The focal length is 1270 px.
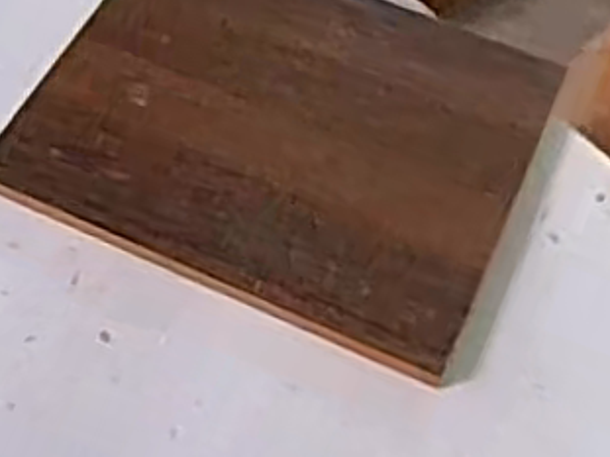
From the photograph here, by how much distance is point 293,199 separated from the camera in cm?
94.9

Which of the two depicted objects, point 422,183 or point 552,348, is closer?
point 552,348

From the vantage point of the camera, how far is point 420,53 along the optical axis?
1.056 m

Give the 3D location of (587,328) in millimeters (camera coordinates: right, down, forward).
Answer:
(187, 66, 875)

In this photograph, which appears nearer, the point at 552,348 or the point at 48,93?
the point at 552,348

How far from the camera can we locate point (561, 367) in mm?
855

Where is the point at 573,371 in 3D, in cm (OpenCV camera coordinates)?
(17.3, 9.2, 85.3)

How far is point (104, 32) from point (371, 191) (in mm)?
248

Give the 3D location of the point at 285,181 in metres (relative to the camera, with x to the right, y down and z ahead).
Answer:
(-0.015, -0.035, 0.960)

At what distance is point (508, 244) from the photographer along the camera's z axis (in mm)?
930

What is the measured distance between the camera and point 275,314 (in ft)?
2.894

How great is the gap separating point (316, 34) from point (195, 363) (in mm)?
337

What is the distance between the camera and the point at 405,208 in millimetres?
948

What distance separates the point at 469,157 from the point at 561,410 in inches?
9.01

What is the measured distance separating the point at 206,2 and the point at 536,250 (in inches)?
13.29

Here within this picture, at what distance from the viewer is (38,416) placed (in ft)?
2.629

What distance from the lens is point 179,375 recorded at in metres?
0.840

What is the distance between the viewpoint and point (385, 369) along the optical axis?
0.860 metres

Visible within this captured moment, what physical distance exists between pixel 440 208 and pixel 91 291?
265mm

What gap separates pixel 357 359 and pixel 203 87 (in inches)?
10.46
